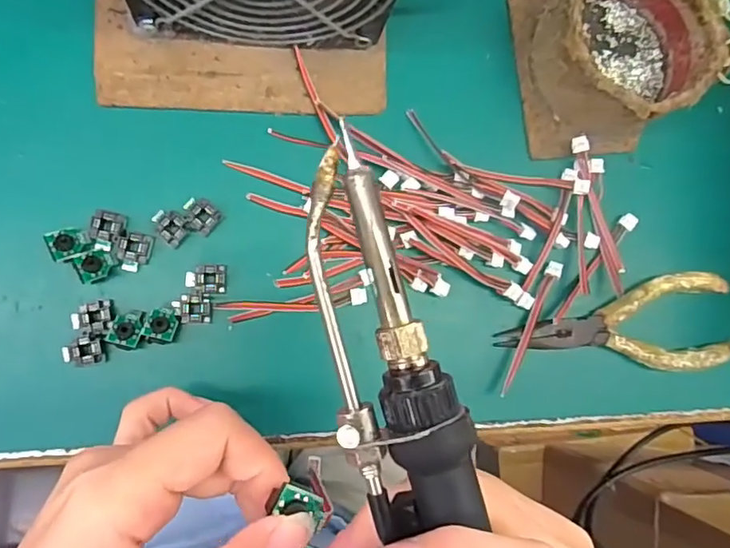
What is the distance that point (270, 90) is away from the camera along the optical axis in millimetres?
273

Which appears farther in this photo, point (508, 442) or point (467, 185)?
point (508, 442)

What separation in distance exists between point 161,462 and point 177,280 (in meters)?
0.13

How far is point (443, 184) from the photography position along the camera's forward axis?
28.3 centimetres

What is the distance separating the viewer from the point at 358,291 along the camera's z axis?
0.893ft

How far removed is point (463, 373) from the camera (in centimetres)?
28.8

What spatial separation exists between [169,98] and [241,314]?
4.44 inches

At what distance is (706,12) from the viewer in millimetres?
283

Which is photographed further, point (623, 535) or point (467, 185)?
point (623, 535)

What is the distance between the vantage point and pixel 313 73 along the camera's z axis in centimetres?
27.8

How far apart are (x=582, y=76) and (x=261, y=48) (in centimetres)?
15.9

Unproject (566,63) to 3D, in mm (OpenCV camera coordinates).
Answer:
(99, -103, 273)

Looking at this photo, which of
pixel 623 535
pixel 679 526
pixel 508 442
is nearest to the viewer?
pixel 679 526

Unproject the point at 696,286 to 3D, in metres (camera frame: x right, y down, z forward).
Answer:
(0.179, 0.007, 0.304)

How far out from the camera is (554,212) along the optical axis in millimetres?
295

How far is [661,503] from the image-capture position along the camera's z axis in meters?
0.60

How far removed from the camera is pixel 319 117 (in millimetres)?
277

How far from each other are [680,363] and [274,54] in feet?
0.87

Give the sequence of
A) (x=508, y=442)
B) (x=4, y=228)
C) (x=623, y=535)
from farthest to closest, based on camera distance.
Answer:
1. (x=508, y=442)
2. (x=623, y=535)
3. (x=4, y=228)

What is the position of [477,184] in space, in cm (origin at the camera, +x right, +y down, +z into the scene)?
(5.9, -4.7, 29.0)

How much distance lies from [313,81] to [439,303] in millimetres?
132

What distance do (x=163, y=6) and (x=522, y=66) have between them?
0.614 feet
